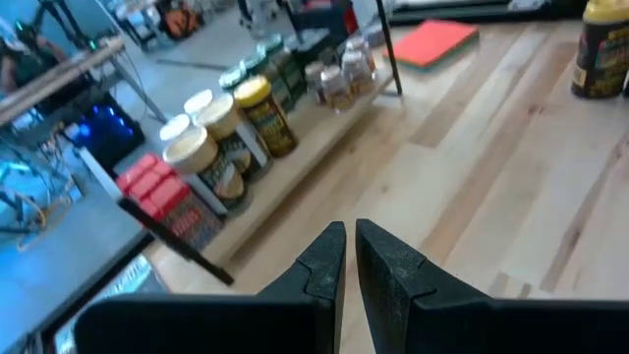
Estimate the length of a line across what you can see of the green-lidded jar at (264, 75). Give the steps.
Actual span ≈ 10.6 cm
Opposite edges: (249, 56), (292, 109)
Span in pixels = √((292 − 249)² + (109 − 56)²) = 68 px
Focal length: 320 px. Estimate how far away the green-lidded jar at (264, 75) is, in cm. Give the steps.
Depth = focal length × actual span / span in pixels = 320 × 10.6 / 68 = 49.9 cm
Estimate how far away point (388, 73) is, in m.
0.517
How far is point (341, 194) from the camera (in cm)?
43.8
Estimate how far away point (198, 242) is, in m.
0.390
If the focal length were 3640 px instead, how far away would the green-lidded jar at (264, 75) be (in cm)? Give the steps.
Depth = focal length × actual span / span in pixels = 3640 × 10.6 / 68 = 567.4 cm
